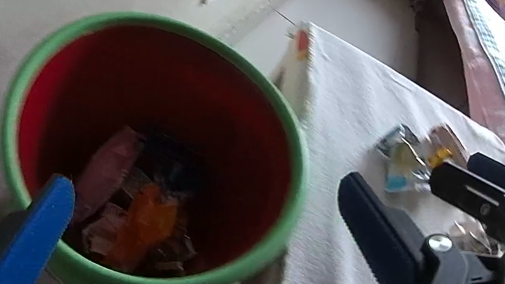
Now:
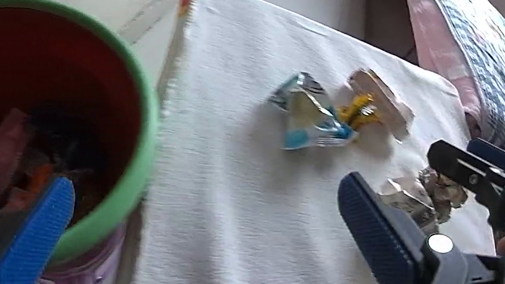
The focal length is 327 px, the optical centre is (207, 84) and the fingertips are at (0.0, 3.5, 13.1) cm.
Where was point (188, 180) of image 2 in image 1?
[319, 214]
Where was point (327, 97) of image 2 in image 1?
[420, 149]
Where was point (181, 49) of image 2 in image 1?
[307, 92]
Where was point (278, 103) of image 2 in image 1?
[382, 150]
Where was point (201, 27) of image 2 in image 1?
[320, 73]
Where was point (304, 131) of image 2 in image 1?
[403, 177]
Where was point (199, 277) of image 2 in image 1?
out of view
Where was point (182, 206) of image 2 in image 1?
[315, 236]
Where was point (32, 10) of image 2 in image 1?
[175, 35]
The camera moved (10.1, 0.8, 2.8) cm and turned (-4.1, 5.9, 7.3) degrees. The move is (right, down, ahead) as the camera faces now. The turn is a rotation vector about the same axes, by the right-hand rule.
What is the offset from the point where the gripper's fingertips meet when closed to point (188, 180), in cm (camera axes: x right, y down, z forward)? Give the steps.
In image 1: (319, 214)
Lens distortion: too large to triangulate
Estimated depth ≈ 25.4 cm
Right of the camera ≈ -1.6 cm
Down from the camera ≈ 7.6 cm
Offset = (right, down, depth) - fingertips = (-1.6, 7.6, 25.4) - (0.0, 3.5, 13.1) = (-1.6, 4.1, 12.3) cm
Between the fingers? no
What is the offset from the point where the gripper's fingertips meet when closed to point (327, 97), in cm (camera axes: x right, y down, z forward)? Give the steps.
In image 1: (420, 149)
Lens distortion: too large to triangulate
Estimated depth ≈ 32.3 cm
Right of the camera ≈ 12.5 cm
Down from the camera ≈ 1.4 cm
Offset = (right, down, depth) - fingertips = (12.5, 1.4, 32.3) - (0.0, 3.5, 13.1) = (12.5, -2.1, 19.2) cm
Between the fingers? no
